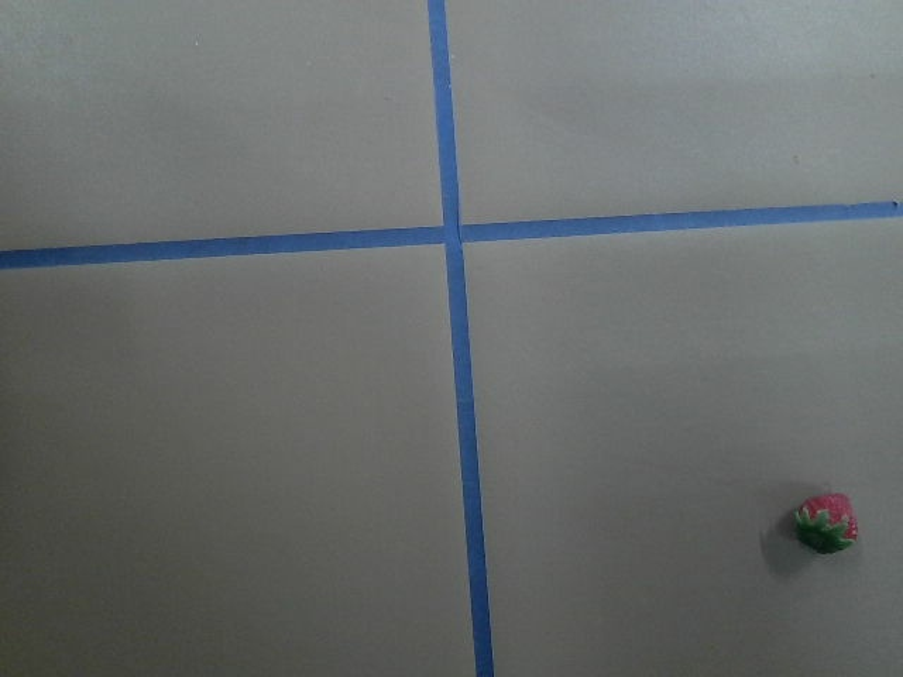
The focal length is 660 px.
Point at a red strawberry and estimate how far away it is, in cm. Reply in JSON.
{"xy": [826, 521], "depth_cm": 35.0}
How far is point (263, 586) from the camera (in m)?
0.35
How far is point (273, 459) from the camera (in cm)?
35.6
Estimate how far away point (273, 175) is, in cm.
36.2
